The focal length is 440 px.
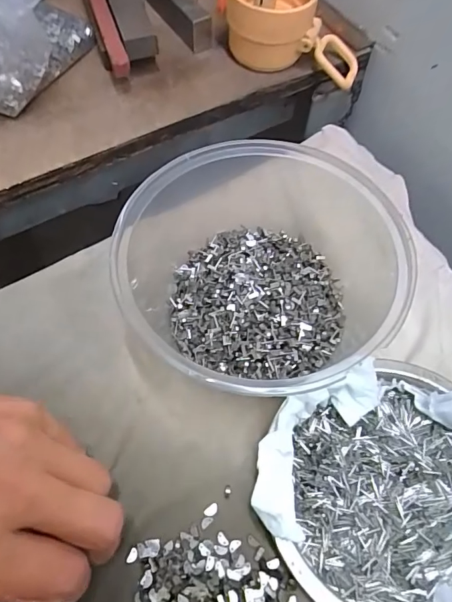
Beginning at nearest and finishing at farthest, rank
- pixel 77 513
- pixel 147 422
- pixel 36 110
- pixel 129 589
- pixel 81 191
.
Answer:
pixel 77 513 → pixel 129 589 → pixel 147 422 → pixel 36 110 → pixel 81 191

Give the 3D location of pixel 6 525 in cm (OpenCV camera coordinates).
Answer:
(-7.8, 8.0, 15.4)

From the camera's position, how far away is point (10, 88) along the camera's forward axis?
29.5 centimetres

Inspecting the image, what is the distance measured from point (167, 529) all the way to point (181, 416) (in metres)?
0.055

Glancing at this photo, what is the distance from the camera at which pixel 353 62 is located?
13.16 inches

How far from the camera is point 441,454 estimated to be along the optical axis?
22.5 centimetres

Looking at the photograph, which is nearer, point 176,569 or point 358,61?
point 176,569

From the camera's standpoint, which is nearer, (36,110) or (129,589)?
(129,589)

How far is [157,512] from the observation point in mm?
215

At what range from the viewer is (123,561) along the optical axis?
206mm

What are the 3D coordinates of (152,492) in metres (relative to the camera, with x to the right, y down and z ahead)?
(-0.037, 0.096, 0.219)

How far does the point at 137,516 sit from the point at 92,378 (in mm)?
76

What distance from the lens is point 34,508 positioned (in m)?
0.161

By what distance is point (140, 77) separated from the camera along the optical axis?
1.077 ft

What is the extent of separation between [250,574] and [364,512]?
6.2cm

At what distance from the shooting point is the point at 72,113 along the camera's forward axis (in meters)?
0.314

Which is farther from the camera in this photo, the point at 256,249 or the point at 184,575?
the point at 256,249

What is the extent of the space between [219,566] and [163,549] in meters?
0.028

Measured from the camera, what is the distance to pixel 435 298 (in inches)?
11.14

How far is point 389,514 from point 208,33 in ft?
1.190

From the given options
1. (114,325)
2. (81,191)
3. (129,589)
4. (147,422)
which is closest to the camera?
(129,589)

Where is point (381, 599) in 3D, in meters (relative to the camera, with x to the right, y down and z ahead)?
(0.071, 0.136, 0.198)

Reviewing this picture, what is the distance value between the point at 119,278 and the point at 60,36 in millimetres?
231
